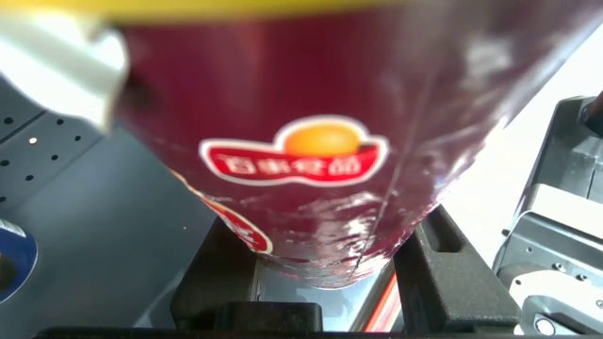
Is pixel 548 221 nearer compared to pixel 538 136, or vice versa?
pixel 548 221

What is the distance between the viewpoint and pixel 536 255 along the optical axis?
36.1cm

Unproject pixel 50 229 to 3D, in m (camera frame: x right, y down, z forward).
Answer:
(-0.199, 0.044, 0.242)

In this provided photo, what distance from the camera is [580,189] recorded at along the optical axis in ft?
1.228

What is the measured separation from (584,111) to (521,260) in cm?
23.0

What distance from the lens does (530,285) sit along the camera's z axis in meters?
0.338

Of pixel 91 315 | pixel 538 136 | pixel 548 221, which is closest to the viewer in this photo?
pixel 91 315

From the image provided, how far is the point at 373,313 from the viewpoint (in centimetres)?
21.1

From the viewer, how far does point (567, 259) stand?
1.154ft

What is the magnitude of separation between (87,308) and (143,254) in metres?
0.048

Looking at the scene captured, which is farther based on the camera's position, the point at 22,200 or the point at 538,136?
the point at 538,136

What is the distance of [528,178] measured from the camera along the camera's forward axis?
41.6cm

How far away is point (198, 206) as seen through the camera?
0.831 feet

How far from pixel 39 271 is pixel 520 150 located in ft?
1.832

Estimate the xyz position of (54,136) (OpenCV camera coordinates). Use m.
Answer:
(-0.218, -0.033, 0.269)

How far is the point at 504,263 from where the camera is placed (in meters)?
0.366

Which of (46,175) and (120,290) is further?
(46,175)

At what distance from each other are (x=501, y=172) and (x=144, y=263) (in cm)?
44.6

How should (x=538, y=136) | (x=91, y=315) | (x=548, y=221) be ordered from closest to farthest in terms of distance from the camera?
(x=91, y=315), (x=548, y=221), (x=538, y=136)

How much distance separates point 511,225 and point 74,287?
46.7cm

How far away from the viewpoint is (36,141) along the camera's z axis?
0.850 ft

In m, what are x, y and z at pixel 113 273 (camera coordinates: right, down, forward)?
(-0.137, 0.073, 0.223)

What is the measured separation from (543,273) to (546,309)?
3.8cm
